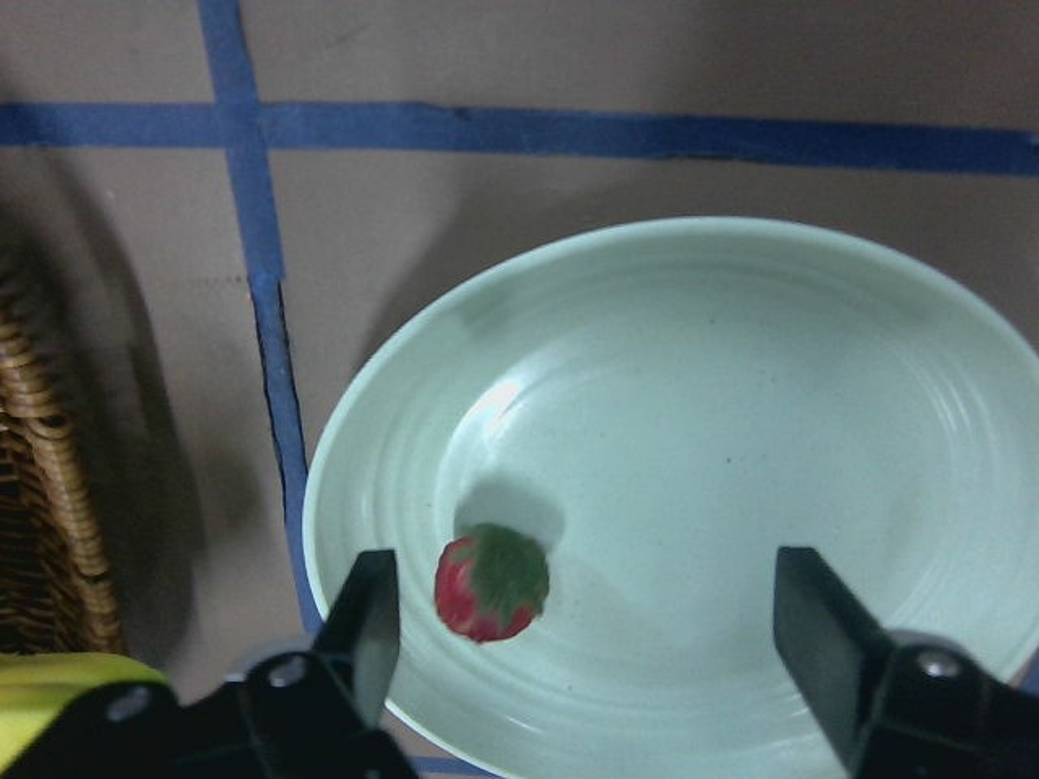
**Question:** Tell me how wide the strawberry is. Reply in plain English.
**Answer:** The real width of the strawberry is roughly 1.3in.

